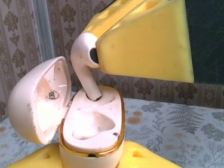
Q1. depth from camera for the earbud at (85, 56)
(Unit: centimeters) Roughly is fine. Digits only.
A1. 10

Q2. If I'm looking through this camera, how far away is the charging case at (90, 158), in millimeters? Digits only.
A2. 69

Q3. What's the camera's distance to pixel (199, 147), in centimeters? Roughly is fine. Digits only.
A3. 57

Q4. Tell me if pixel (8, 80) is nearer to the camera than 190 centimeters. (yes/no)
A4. Yes.

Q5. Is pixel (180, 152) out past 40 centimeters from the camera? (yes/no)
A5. Yes.

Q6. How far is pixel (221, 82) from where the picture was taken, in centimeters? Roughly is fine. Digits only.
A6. 11

